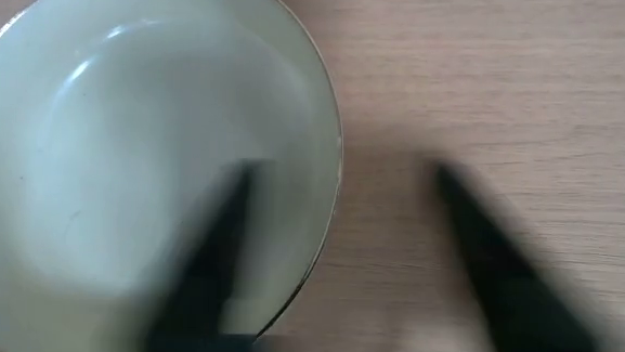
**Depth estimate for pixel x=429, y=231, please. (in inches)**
~5.3 in.

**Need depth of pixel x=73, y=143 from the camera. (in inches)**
~6.0 in.

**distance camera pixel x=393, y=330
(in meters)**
~0.131 m.

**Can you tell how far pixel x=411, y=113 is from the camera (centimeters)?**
~14.4 cm.

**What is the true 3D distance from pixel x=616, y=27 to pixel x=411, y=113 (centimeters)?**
~9.0 cm.

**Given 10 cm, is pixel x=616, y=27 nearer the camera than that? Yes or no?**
No.

